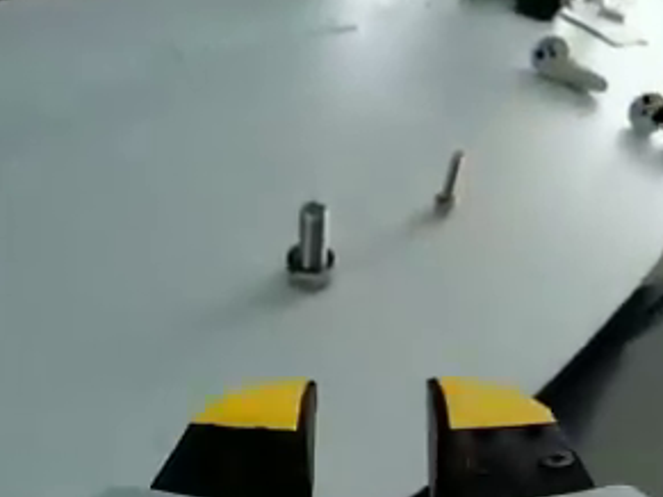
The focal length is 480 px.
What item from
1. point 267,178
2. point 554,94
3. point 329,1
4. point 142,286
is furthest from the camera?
point 329,1

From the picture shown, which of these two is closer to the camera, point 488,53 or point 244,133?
point 244,133

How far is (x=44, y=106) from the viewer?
519 mm

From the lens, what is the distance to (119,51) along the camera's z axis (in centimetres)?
63.0

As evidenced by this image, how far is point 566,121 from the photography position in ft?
1.85

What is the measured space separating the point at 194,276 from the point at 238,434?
280 millimetres

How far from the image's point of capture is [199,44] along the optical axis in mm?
658

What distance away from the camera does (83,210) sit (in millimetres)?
401

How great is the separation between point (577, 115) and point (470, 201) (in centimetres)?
28.2

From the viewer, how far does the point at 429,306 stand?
35.8cm

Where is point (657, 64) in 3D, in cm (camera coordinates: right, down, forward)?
(67.5, -35.4, 77.8)

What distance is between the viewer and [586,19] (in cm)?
90.4

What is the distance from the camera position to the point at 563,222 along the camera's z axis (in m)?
0.43

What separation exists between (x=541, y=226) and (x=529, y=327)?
120 millimetres

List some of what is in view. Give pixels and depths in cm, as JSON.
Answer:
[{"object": "large white table", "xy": [128, 135], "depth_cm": 48.4}]

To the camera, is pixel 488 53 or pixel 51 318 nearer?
pixel 51 318

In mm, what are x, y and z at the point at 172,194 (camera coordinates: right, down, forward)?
(-147, -45, 425)

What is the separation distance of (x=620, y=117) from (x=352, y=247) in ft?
1.59
